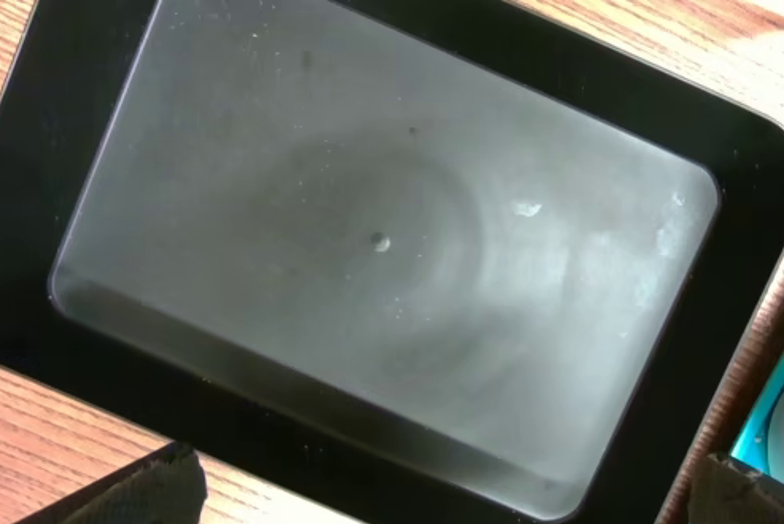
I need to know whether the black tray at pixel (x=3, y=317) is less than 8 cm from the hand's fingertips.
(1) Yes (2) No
2

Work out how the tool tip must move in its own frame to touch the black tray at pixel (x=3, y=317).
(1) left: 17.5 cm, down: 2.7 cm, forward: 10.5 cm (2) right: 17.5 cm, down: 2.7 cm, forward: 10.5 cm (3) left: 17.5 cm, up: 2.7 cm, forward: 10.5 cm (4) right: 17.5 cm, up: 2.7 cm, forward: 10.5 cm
1

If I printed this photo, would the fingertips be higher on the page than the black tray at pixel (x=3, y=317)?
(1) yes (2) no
2

